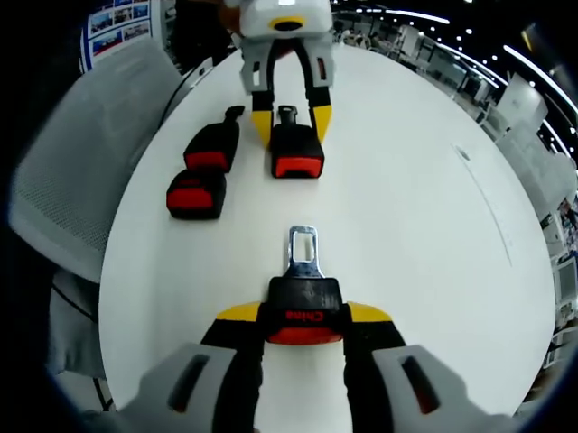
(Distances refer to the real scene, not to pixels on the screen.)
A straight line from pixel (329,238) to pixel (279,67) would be 53 cm long.
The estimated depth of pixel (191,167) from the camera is 17 cm.
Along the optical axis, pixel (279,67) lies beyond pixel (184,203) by 28 cm.
